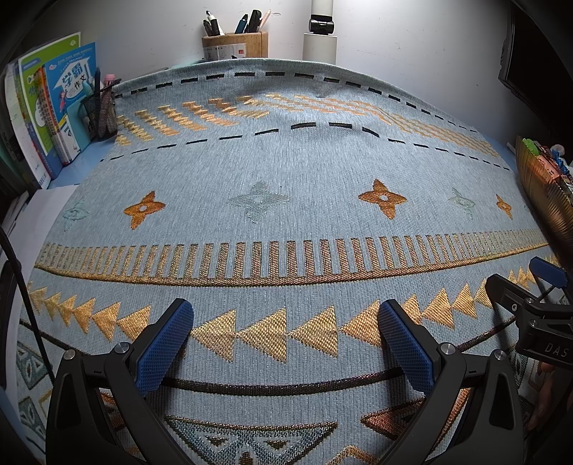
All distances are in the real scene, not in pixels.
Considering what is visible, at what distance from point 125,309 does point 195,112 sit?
0.857 feet

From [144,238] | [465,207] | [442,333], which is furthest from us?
[465,207]

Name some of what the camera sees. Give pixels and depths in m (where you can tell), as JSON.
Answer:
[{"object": "wooden pen holder", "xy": [234, 44]}, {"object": "pale blue woven cloth", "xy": [286, 172], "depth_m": 0.180}, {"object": "black mesh pen cup", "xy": [100, 114]}]

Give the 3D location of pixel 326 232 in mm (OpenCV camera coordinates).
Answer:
(28, -4, 143)

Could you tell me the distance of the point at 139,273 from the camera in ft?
0.406

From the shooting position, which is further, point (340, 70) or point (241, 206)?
point (340, 70)

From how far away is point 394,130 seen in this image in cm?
23.6

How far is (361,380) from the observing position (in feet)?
0.292

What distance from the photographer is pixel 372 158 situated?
7.73 inches

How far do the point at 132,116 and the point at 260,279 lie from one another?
31.2 centimetres

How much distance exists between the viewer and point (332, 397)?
85 millimetres

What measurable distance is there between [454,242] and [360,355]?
4.71 inches

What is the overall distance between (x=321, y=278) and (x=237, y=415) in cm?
8.9

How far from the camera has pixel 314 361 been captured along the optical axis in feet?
0.316

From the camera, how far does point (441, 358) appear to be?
5.5cm

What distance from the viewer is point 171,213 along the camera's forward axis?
15.4 centimetres

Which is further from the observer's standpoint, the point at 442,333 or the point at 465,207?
the point at 465,207

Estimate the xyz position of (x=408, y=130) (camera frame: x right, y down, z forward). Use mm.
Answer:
(177, -154, 249)
